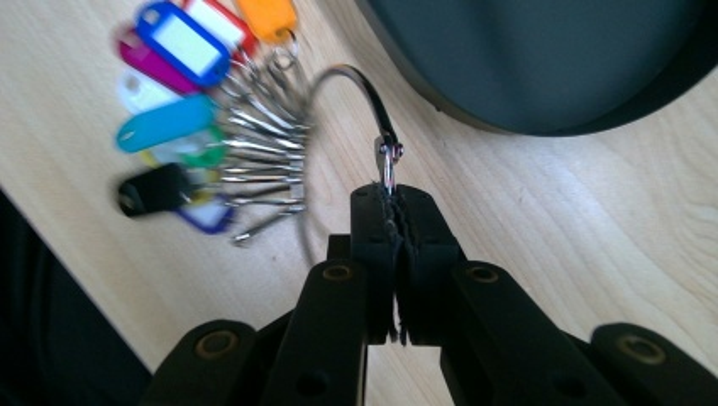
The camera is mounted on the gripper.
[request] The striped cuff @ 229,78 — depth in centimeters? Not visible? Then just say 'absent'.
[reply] absent
[request] the depth at the tags @ 182,127 in centimeters? Not visible? Then just say 'absent'.
[reply] 15.6
[request] What's the range from the camera to point 143,168 in centimeters?
[reply] 18.3
